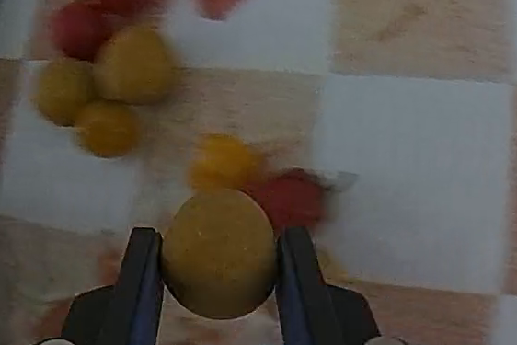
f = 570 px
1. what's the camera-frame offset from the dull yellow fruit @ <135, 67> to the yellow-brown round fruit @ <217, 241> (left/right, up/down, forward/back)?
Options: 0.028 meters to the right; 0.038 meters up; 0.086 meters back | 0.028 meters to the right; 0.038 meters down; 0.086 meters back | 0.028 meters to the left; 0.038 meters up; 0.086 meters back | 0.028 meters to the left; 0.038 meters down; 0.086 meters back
0.028 meters to the right; 0.038 meters down; 0.086 meters back
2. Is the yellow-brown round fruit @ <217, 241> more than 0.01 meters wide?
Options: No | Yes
Yes
